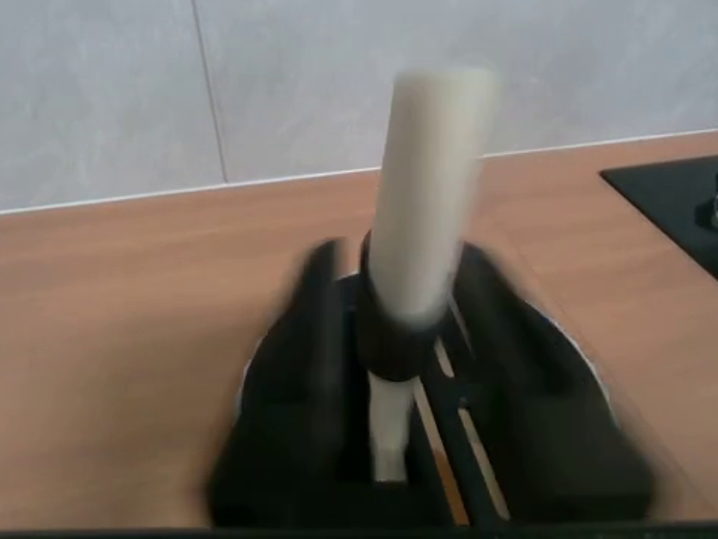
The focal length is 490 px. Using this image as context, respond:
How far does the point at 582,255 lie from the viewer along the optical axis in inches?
22.77

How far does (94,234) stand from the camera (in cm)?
54.2

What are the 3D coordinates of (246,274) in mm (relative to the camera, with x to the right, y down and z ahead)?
(-117, 6, 507)

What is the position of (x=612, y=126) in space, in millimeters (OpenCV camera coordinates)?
(395, -223, 760)

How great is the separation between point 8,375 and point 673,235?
73.1 cm

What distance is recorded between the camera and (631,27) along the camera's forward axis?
653 millimetres

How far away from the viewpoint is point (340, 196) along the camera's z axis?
628 mm

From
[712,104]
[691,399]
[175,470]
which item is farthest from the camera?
[712,104]

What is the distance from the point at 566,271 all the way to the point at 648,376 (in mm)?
148

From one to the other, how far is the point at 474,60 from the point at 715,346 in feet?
1.384

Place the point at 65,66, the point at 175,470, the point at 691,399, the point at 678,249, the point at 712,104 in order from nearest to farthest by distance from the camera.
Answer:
the point at 175,470 < the point at 691,399 < the point at 65,66 < the point at 678,249 < the point at 712,104

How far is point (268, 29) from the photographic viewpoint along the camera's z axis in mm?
535

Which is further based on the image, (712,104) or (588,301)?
(712,104)

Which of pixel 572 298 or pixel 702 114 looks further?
pixel 702 114

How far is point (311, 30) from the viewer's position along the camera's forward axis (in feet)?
1.797

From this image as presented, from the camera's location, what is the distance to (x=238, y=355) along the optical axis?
428 mm

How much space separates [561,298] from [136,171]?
1.706ft

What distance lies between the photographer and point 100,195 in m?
0.611

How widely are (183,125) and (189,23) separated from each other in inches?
4.54

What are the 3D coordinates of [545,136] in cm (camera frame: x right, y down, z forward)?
(28.1, -20.0, 73.8)

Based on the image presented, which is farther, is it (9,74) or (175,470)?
(9,74)

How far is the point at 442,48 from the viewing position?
23.69 inches

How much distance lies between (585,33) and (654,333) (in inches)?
15.88
